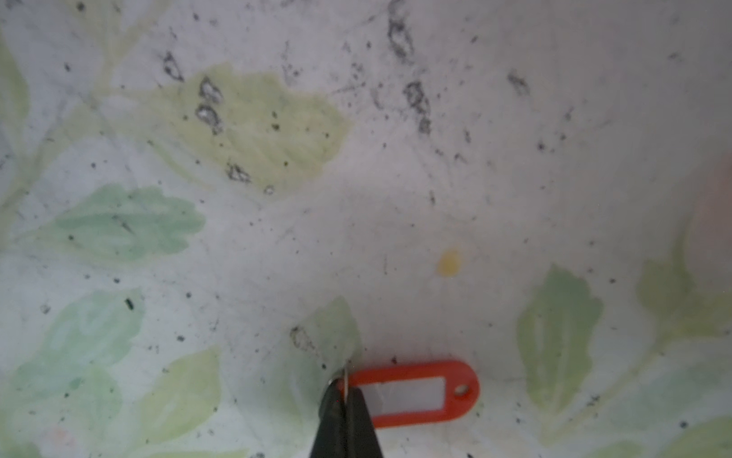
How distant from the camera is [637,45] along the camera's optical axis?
0.08 metres

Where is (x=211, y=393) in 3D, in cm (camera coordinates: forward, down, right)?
(9.9, 5.3, -5.3)

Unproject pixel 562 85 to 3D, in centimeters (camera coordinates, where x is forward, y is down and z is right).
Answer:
(8.4, -3.5, 5.1)

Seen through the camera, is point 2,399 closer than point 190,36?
No

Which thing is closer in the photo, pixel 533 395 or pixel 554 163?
pixel 554 163

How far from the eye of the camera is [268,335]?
96mm

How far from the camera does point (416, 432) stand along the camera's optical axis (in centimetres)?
11.0

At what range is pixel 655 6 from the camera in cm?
8.1

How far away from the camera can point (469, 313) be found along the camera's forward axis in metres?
0.10

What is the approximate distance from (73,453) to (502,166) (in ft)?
0.56

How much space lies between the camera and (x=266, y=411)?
4.06 inches

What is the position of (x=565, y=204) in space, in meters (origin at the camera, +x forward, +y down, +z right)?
(0.093, -0.006, 0.057)

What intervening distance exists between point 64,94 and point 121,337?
0.222 ft

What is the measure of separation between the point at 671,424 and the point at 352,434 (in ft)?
0.41

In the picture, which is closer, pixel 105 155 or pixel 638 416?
pixel 105 155

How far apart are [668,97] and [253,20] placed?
110 mm

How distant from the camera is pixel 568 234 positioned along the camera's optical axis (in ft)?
0.31

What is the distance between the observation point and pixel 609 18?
0.08 metres

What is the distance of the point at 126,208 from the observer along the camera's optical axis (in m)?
0.08

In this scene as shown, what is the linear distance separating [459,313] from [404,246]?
0.03 m

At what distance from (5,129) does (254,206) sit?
0.219 ft
